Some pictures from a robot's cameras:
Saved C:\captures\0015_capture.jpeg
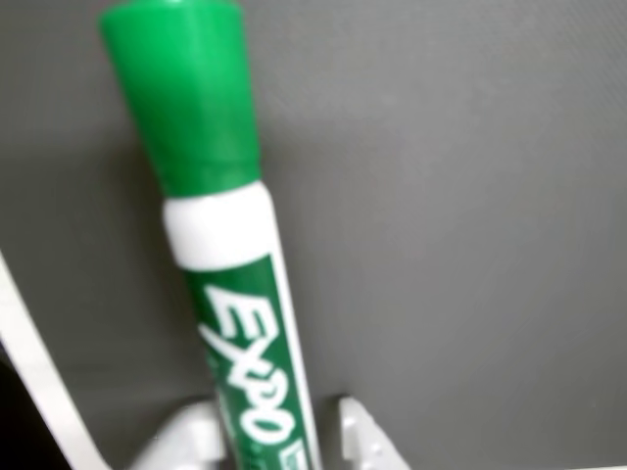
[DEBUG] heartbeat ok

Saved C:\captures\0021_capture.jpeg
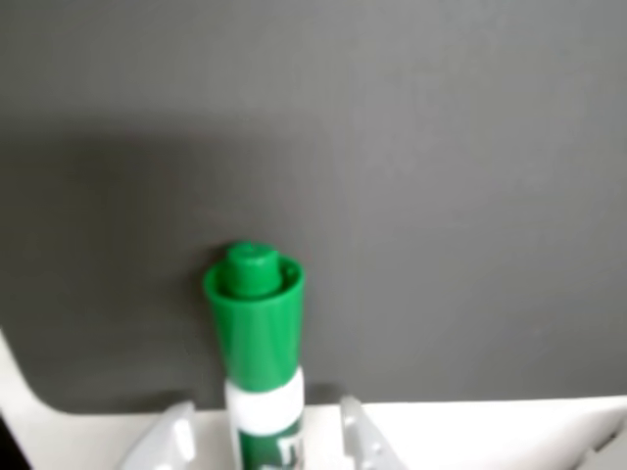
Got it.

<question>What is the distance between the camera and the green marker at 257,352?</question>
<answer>6.3 cm</answer>
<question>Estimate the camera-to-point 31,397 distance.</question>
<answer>8.5 cm</answer>
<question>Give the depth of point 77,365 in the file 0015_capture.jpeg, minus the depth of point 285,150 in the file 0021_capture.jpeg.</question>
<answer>2.0 cm</answer>
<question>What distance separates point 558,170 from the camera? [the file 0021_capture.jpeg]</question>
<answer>6.4 cm</answer>
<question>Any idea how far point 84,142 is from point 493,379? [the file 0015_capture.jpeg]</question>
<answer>9.4 cm</answer>
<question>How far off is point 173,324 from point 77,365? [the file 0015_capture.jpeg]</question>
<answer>2.9 cm</answer>
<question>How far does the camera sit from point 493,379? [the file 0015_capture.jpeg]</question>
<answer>7.4 cm</answer>
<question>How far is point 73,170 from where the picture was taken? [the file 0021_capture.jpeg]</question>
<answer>6.3 cm</answer>
